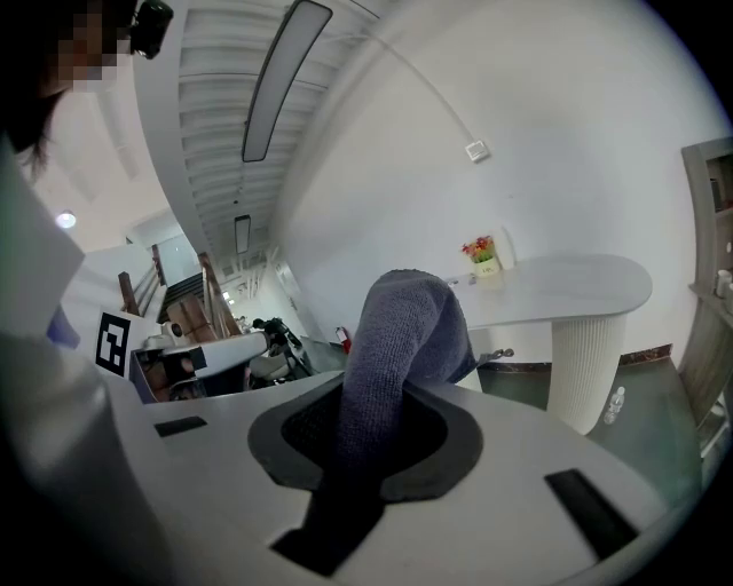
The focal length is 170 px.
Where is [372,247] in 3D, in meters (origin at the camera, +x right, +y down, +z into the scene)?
(0.034, -0.336, 1.396)

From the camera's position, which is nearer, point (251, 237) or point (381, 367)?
point (381, 367)

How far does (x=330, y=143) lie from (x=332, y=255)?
1.094m

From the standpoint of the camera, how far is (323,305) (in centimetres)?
261.5

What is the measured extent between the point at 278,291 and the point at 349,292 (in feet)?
10.733

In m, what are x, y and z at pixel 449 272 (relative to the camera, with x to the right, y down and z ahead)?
(0.504, -0.098, 1.020)

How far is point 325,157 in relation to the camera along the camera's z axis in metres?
1.297

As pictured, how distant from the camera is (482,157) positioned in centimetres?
60.0

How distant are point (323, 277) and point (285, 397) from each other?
7.350 feet

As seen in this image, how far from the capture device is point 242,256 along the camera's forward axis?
135.75 inches

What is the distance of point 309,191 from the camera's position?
1667mm

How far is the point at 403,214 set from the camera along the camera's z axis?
1070mm

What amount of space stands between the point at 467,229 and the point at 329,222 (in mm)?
1291

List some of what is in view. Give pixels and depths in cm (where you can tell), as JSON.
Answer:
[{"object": "cloth", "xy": [401, 345], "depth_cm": 8.6}, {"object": "table", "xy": [561, 287]}]

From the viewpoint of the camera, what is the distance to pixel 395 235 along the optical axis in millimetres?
1186

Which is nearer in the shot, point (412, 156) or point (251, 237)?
point (412, 156)

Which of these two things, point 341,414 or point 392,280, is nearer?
point 341,414

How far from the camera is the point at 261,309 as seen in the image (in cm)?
444.3
